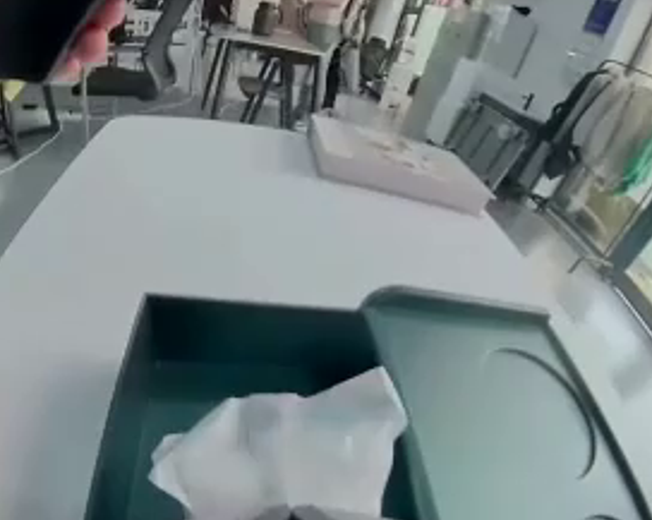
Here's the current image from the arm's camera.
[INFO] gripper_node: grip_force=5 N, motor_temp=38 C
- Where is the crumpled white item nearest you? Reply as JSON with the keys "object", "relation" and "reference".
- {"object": "crumpled white tissue-like item", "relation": "in", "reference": "dark green box"}
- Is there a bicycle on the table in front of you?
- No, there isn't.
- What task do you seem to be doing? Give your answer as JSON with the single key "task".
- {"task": "putting a crumpled white tissue-like item into a container or taking it out"}
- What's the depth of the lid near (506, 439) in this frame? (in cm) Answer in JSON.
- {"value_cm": 15.7}
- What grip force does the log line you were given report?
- 5 N
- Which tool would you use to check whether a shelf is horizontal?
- A spirit level
